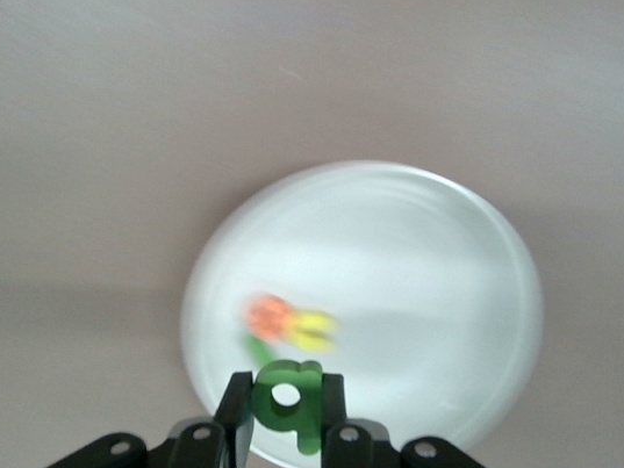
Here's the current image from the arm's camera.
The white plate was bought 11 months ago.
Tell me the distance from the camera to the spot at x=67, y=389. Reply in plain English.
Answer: From the lens, the spot at x=67, y=389 is about 27.6 cm away.
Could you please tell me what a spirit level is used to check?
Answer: A spirit level is used to check whether a surface is perfectly horizontal or vertical.
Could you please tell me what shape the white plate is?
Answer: The white plate is round.
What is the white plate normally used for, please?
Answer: Serving or holding food
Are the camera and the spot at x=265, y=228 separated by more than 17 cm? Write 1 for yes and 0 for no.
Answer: 1
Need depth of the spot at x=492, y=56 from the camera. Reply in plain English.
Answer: Relative to the camera, the spot at x=492, y=56 sits at a depth of 24.6 cm.
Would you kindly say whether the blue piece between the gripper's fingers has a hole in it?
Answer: The piece between the fingers does have a hole, but it is green rather than blue.
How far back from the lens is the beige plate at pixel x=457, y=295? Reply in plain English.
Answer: Judging by eye, the beige plate at pixel x=457, y=295 is 27.4 cm from the camera.
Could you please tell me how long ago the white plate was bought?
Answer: The white plate was bought 11 months ago.
